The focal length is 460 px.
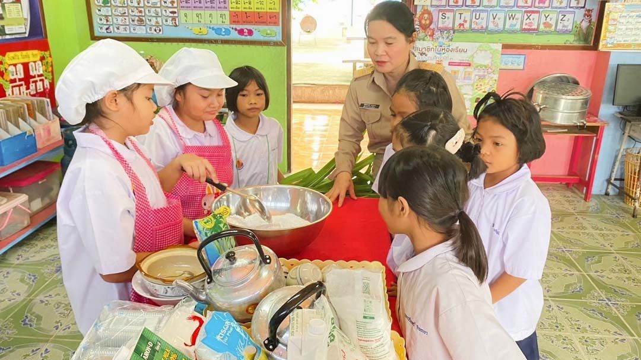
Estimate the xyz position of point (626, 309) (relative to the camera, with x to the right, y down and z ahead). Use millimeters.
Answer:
(1760, 748, 2623)

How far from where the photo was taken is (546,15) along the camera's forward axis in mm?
4031

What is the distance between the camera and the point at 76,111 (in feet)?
4.14

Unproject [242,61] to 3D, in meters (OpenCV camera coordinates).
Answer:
(-0.74, -1.11, 4.30)

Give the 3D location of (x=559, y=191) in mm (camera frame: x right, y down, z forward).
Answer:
(2347, 116, 4469)

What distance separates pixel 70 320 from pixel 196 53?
1.67 m

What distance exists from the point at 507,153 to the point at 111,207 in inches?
46.3

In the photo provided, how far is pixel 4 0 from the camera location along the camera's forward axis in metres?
3.33

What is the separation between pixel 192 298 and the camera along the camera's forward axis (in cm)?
94

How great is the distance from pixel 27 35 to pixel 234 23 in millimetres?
1660

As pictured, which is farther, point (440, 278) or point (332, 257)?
point (332, 257)

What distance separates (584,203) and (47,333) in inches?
169

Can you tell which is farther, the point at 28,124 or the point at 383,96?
the point at 28,124

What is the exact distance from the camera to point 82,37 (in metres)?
4.33

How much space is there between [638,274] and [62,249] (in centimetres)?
332

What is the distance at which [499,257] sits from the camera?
1.43m

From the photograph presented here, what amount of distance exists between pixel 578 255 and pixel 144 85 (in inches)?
123

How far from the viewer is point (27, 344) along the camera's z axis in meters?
2.26

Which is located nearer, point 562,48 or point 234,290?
point 234,290

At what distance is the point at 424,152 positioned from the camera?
3.67 feet

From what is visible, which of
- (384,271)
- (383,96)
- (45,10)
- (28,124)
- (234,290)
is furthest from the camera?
(45,10)

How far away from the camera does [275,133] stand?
2488 mm

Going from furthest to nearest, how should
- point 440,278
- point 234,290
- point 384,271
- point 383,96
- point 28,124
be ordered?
point 28,124, point 383,96, point 384,271, point 440,278, point 234,290
